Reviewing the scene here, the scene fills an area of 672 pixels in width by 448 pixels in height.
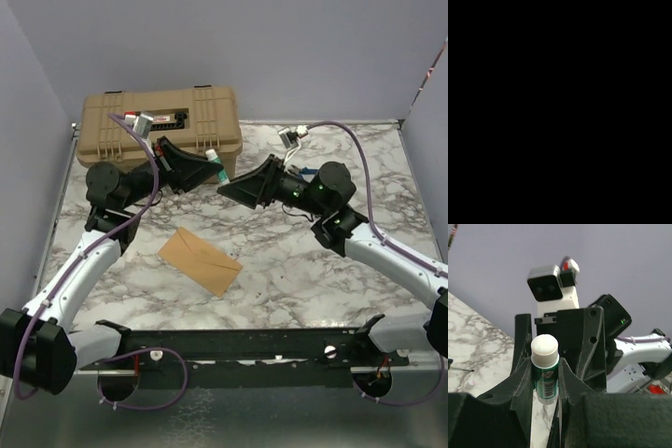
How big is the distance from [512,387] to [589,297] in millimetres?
716

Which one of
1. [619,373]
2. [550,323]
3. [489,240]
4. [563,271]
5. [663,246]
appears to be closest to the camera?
[563,271]

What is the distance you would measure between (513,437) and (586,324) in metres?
0.158

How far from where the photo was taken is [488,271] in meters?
0.784

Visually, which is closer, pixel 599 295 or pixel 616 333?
pixel 616 333

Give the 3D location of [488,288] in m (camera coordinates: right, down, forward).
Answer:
(-0.321, -0.214, 0.812)

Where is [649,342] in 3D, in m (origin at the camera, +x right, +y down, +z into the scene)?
(0.214, 0.017, 0.442)

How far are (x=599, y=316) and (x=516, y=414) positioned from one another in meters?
0.157

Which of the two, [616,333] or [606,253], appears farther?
[606,253]

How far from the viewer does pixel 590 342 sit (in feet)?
0.659

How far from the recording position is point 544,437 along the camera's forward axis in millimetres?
565

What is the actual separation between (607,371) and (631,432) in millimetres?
332

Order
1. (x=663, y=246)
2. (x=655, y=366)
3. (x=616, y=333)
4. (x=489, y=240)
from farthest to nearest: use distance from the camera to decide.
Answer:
1. (x=489, y=240)
2. (x=663, y=246)
3. (x=655, y=366)
4. (x=616, y=333)

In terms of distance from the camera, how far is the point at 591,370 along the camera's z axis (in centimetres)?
21.3

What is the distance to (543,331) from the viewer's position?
26.0cm

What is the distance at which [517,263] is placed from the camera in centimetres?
75.1

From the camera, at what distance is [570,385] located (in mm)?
89

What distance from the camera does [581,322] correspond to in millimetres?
224

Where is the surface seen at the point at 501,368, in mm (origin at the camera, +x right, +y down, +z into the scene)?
(-216, 119, 669)

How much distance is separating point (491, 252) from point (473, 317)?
0.285 metres

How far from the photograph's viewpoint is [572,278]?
0.774 ft

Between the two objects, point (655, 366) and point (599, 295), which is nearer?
point (655, 366)

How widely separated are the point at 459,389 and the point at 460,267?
564 mm
